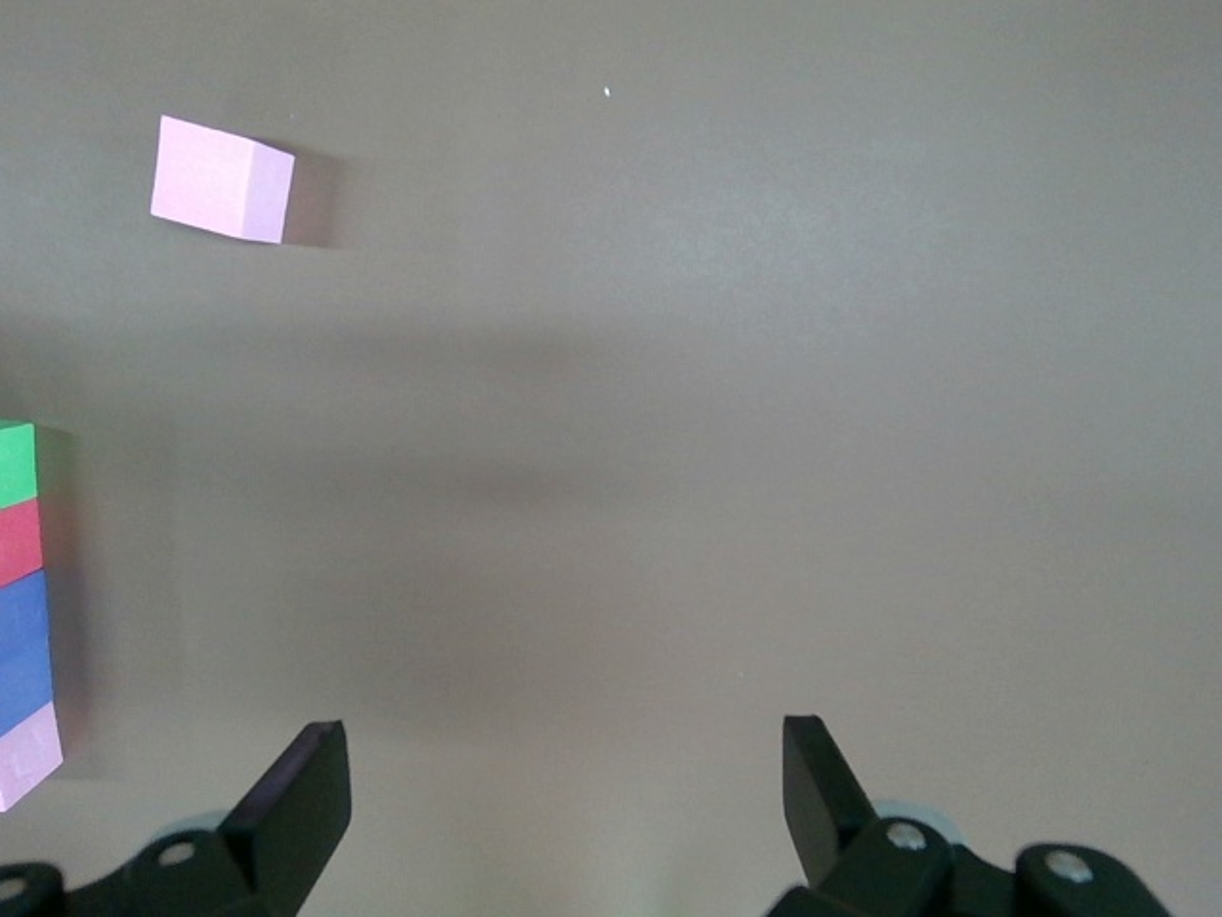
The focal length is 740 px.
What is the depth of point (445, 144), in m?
0.517
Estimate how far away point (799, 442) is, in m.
0.561
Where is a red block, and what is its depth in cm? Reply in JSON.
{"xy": [20, 520], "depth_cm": 56.4}
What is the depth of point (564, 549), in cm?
58.3
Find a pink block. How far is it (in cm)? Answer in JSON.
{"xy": [222, 182], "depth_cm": 46.7}
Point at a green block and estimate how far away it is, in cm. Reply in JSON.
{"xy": [20, 478], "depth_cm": 55.7}
